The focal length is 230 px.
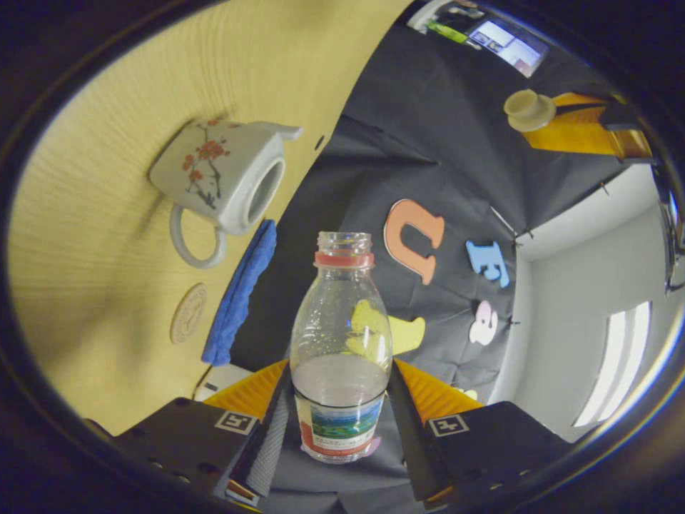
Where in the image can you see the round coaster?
[188, 322]

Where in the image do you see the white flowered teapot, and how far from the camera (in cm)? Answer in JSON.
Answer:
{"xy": [220, 174], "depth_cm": 7.0}

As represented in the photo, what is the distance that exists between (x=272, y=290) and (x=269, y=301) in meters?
0.04

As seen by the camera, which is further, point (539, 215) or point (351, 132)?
point (539, 215)

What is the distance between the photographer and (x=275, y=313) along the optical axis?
64.9 centimetres

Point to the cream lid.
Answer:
(529, 109)

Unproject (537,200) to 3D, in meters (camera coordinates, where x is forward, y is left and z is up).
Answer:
(1.065, -1.299, 0.445)

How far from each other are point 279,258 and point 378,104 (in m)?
0.86

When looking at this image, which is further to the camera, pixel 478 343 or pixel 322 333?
pixel 478 343

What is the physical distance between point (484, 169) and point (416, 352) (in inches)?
44.21

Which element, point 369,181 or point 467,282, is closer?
point 369,181

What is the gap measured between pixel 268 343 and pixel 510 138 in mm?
1431

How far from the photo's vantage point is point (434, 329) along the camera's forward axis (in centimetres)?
85.6

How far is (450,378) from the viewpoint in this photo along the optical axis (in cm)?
84.2

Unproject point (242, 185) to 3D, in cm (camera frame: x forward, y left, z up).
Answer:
(7.4, 3.7, 3.0)

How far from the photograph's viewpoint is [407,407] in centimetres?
7.9

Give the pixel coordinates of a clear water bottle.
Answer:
(342, 322)

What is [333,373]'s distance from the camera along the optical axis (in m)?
0.10

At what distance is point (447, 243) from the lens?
1031 mm

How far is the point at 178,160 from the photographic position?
6.7 cm

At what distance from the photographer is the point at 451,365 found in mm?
861
